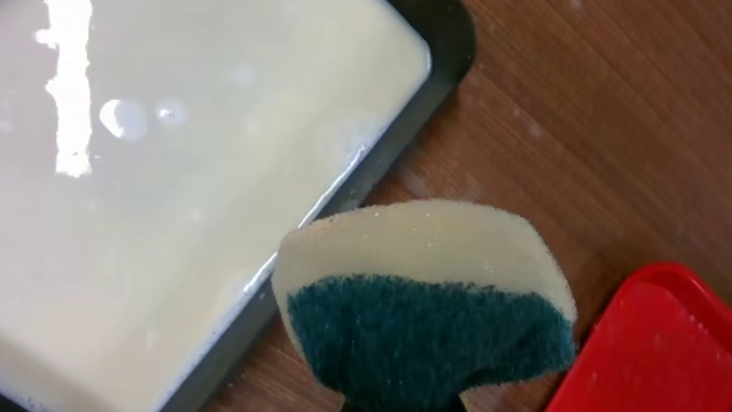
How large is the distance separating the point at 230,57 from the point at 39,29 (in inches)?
3.10

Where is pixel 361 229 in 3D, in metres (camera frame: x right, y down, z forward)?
(-0.001, 0.004, 0.083)

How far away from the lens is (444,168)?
0.29 m

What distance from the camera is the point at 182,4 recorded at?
0.828 ft

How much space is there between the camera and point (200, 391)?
22.5 cm

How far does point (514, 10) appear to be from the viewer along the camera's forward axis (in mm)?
309

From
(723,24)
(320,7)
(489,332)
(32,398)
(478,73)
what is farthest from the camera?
(723,24)

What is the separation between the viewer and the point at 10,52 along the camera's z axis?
0.23 meters

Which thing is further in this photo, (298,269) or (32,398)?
(32,398)

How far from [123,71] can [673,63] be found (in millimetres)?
337

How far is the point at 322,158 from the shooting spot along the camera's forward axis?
266 millimetres

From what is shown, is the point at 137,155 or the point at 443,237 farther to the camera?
the point at 137,155

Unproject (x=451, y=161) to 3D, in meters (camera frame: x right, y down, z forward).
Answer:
(0.048, -0.025, 0.292)

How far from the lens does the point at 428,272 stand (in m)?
0.08

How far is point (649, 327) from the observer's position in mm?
324

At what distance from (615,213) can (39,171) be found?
313mm

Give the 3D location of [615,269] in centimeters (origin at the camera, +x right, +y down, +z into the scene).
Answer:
(16.0, 4.1, 32.2)

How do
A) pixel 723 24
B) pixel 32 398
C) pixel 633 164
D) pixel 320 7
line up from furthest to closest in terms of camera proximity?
pixel 723 24, pixel 633 164, pixel 320 7, pixel 32 398

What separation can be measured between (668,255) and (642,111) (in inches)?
3.84

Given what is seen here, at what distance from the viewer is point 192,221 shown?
9.79 inches

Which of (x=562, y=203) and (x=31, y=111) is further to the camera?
(x=562, y=203)

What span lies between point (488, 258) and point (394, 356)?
0.02 meters

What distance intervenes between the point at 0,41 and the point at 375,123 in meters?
0.17
